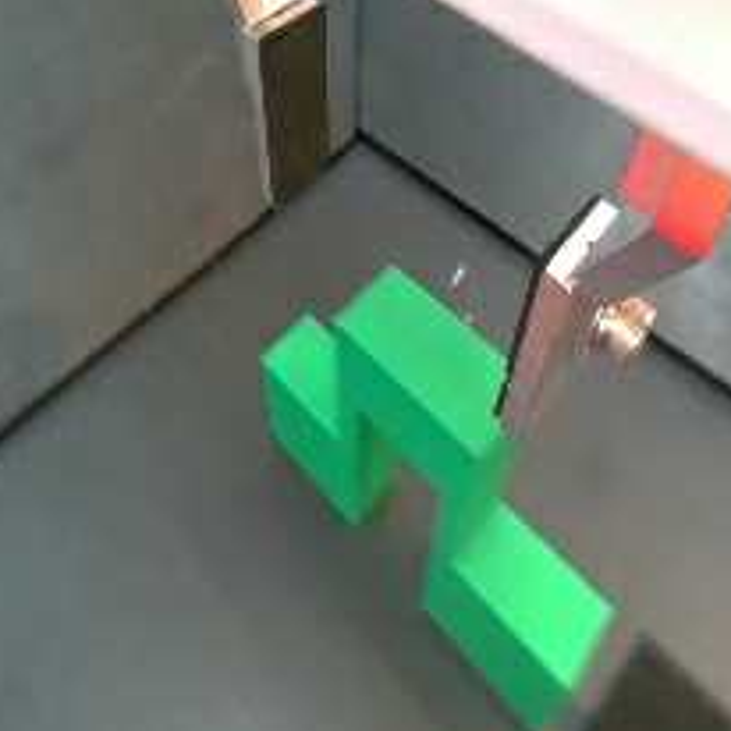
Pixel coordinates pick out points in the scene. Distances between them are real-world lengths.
Calculate the distance from the point at (179, 278) to the point at (154, 264).
16 mm.
What's the depth of the point at (179, 278) in this frame?
333 mm.
How much distance separates the camera from the point at (729, 445)?
290 mm.
How far away does the point at (530, 495) sit from the point where this was shot?
273 mm.
What's the depth of the point at (118, 495) in this frame?
268 mm.
What's the as-the-crow-flies distance from the point at (729, 445) to the point at (118, 495)?
313 mm.
